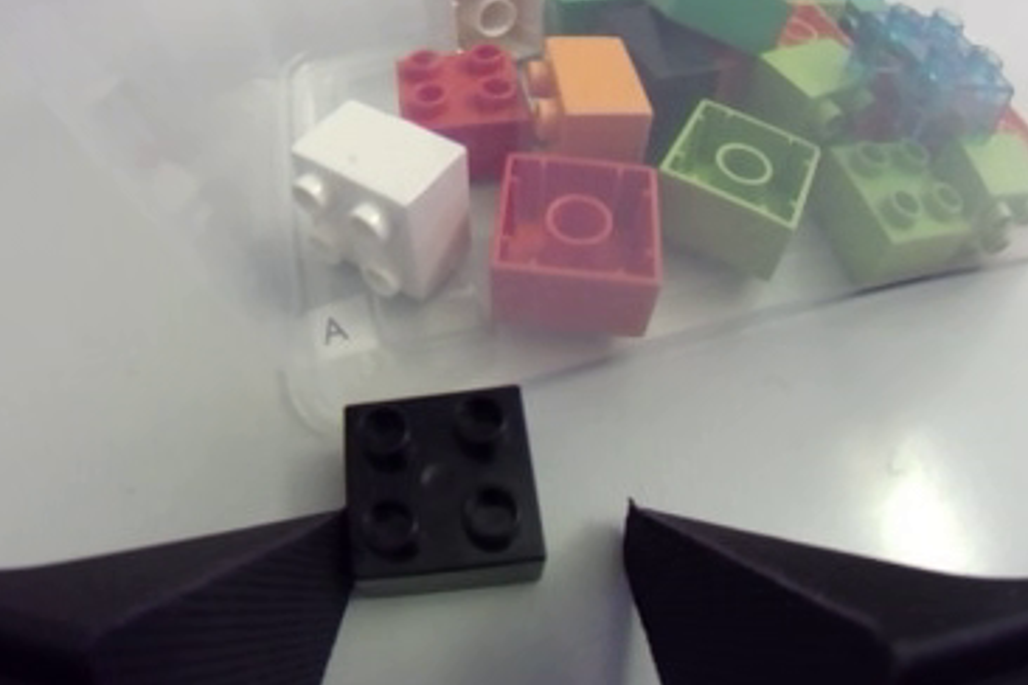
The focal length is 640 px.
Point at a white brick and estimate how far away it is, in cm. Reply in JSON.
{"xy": [380, 189], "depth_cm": 11.3}
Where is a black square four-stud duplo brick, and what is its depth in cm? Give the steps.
Location: (447, 487)
Edge pixels: (433, 396), (450, 584)
Span in the image = √((450 - 433)² + (584 - 396)²) = 189 px
Physical span ≈ 3.2 cm
Distance = focal length × physical span / span in the image = 640 × 3.2 / 189 = 10.8 cm
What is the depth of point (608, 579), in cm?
11.1
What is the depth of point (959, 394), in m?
0.126
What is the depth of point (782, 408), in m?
0.127
